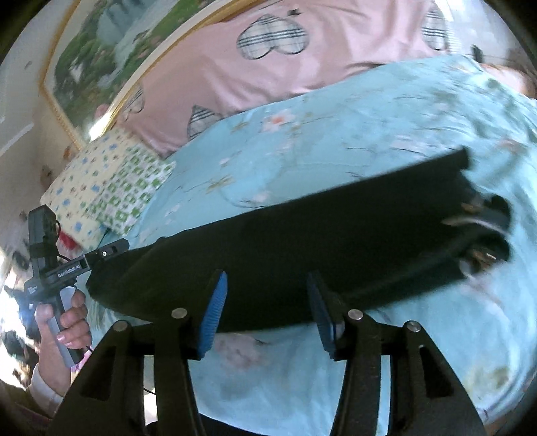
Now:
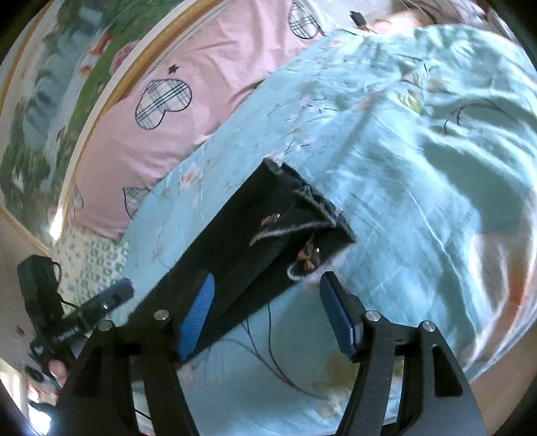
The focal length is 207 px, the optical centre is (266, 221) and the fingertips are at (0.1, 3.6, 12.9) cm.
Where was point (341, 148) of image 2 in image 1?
[493, 173]
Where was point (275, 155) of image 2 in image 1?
[414, 141]
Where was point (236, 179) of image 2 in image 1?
[360, 144]
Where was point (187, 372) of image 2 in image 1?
[244, 344]
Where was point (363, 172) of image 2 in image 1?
[512, 206]
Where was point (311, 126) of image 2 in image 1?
[453, 134]
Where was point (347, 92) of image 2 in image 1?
[486, 123]
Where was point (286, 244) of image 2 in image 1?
[474, 239]
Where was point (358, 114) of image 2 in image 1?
[507, 153]
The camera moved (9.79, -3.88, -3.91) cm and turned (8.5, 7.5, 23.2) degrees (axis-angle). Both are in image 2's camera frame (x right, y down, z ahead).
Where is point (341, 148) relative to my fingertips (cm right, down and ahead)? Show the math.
Same point in image 1: (493, 173)
Lens distortion: too large to triangulate
Depth ≈ 17.2 cm
Right of the camera ≈ 6.8 cm
Down from the camera ≈ -6.7 cm
From the fingertips = (right, down, depth) − fingertips = (6.8, -6.7, 17.2) − (0.1, 3.6, 12.9) = (6.7, -10.3, 4.3) cm
Between the fingers? no
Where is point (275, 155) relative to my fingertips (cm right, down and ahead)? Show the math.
Same point in image 1: (414, 141)
Lens distortion: too large to triangulate
Depth ≈ 27.1 cm
Right of the camera ≈ 1.1 cm
Down from the camera ≈ -9.0 cm
From the fingertips = (right, down, depth) − fingertips = (1.1, -9.0, 27.1) − (0.1, 3.6, 12.9) = (1.0, -12.6, 14.2) cm
Between the fingers? no
